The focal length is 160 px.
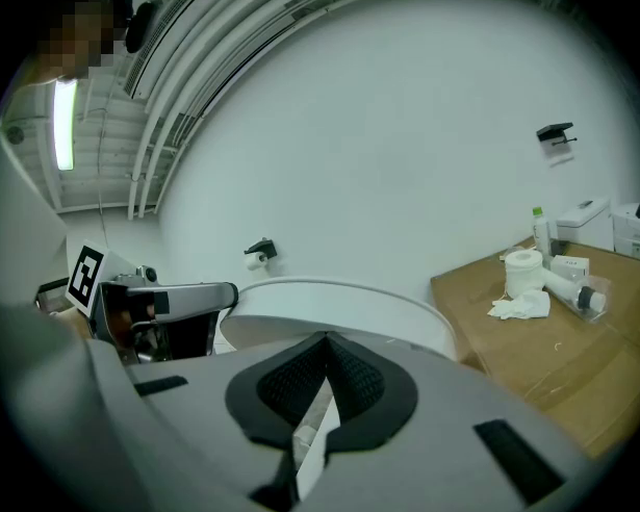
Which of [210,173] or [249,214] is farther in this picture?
[210,173]

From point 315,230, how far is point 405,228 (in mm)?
416

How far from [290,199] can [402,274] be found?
0.662 m

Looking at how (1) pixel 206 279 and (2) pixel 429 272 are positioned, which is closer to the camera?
(2) pixel 429 272

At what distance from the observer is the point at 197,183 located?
1189 mm

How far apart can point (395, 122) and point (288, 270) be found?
3.005 ft

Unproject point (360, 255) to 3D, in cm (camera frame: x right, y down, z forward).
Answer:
(18.6, -0.2, 70.4)

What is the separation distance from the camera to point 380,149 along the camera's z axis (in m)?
0.572

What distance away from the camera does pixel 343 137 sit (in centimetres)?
62.3

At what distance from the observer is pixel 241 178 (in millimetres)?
927

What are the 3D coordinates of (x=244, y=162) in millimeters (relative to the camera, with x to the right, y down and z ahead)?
(-507, -614, 898)

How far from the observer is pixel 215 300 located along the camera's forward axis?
0.131 metres

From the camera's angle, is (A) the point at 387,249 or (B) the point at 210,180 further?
(B) the point at 210,180

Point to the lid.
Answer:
[335, 304]

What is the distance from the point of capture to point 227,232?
42.45 inches

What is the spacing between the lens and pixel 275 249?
2.981ft

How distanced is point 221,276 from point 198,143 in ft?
4.338

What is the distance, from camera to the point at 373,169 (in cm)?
60.4
